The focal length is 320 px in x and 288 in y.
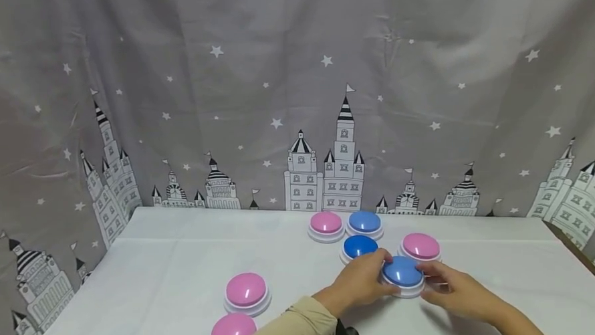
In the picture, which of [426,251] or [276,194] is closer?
[426,251]

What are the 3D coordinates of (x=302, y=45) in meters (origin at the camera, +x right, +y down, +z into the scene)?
(0.010, -0.266, 0.627)

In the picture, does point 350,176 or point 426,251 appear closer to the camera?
point 426,251

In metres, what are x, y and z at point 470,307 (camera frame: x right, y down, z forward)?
(0.255, 0.229, 0.484)

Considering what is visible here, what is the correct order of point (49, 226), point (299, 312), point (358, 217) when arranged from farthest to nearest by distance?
point (358, 217), point (49, 226), point (299, 312)

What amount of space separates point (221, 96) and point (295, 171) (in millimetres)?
255

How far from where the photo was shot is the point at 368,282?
21.12 inches

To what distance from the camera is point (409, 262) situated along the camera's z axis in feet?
2.059

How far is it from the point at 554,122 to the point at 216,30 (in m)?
0.687

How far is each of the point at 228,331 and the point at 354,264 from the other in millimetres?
240

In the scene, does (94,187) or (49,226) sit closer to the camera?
(49,226)

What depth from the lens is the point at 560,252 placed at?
679 mm

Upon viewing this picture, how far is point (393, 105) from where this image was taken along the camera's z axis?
659mm

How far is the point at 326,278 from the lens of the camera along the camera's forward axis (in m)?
0.625

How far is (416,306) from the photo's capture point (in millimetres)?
585

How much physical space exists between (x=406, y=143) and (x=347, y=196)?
0.203 meters

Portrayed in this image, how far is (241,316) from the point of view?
52.8 centimetres

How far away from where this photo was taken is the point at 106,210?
70.5 cm

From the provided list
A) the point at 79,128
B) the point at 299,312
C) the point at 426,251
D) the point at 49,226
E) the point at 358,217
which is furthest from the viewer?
the point at 358,217

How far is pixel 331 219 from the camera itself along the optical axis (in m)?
0.754

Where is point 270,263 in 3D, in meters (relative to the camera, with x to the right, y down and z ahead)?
(-0.054, 0.217, 0.655)

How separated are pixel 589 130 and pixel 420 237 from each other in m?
0.414

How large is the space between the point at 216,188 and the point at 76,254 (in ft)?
1.036
